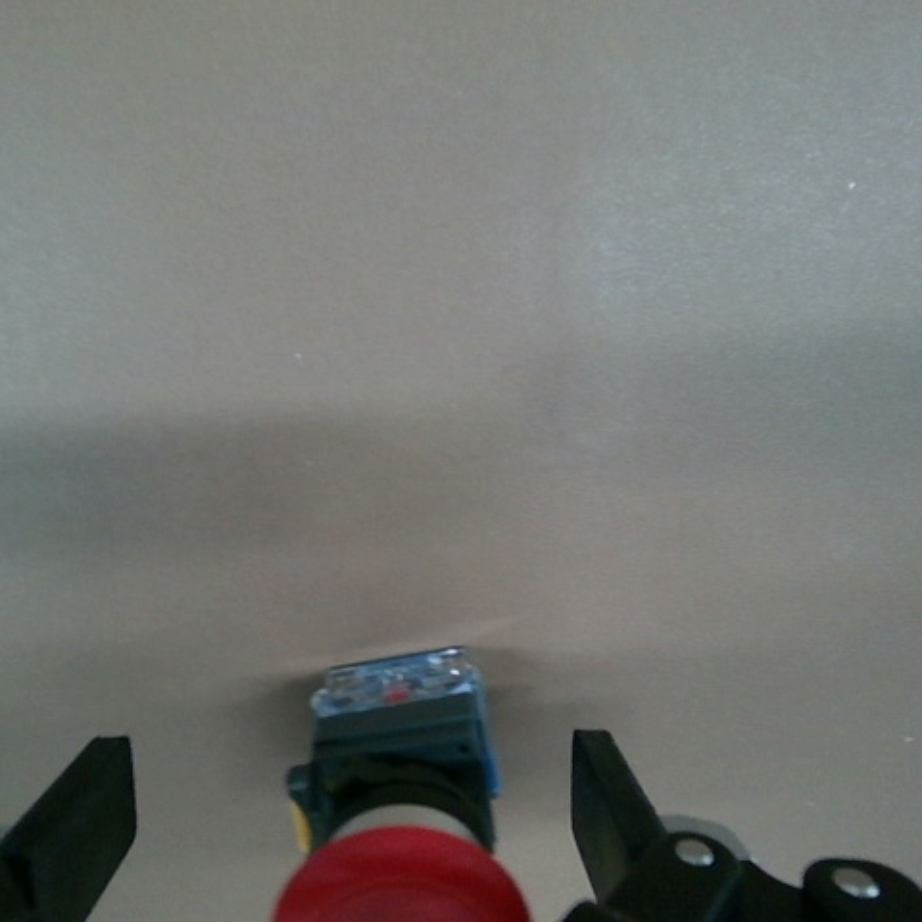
Q: Does the end effector need a leftward or rightward shift to align with the red button at pixel (404, 888)? Answer in a sentence.
A: In the photo, the red button at pixel (404, 888) is found to the right of the gripper.
Q: What's the depth of the red button at pixel (404, 888) in this frame (mm)? Answer in a sentence.
A: The camera's distance to the red button at pixel (404, 888) comes out to 106 mm.
